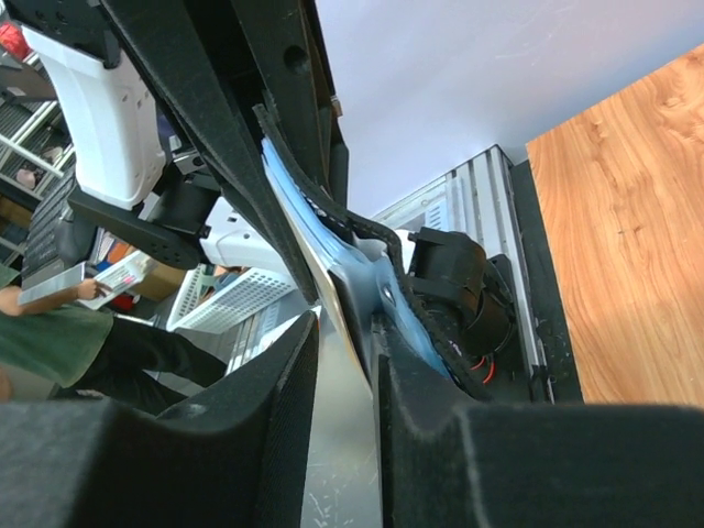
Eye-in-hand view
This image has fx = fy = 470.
> Find the distance between the point at (224, 240) and the camera. Measure in m.
0.43 meters
> Compute the depth of the point at (653, 24) in camera coordinates. Measure in m.
0.53 meters
> I want to know how far the point at (64, 45) is from the camera. Measure in m.
0.27 meters
> Find the distance between the point at (642, 150) and the camera. Measure in m.
0.50 meters
> Between the point at (517, 487) and the point at (328, 461), which is at greater depth?
the point at (328, 461)
